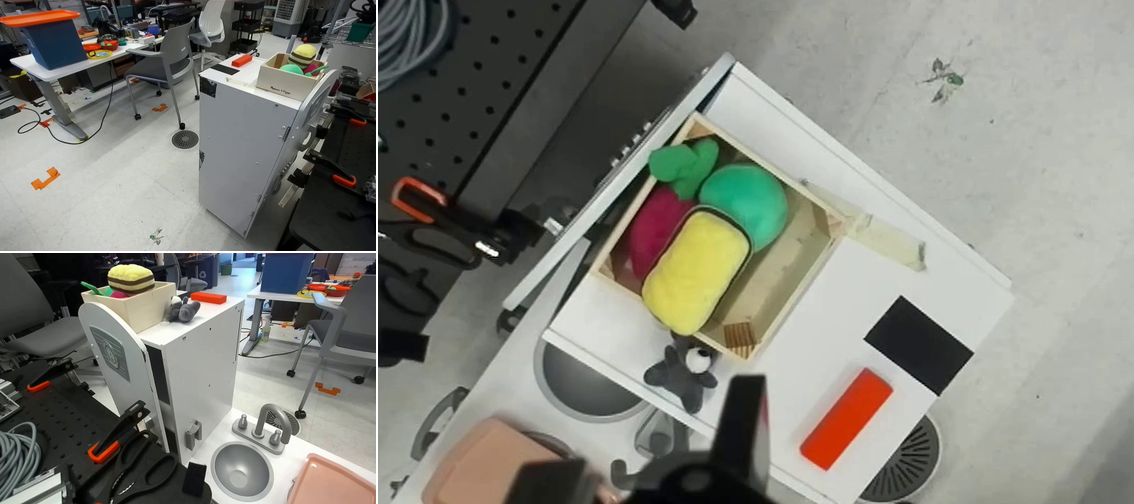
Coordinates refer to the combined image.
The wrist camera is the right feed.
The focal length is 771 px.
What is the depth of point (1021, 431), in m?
1.562
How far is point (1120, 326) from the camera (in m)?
1.539
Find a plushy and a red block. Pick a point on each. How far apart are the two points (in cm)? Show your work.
Plushy: at (697, 272), depth ≈ 49.3 cm
Red block: at (847, 420), depth ≈ 64.1 cm
Difference in the image plane ≈ 15.0 cm
Depth difference = 64.1 − 49.3 = 14.8 cm
Total distance = √(difference in the image plane² + depth difference²) = √(15.0² + 14.8²) = 21.1 cm
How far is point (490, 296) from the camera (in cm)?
132.3
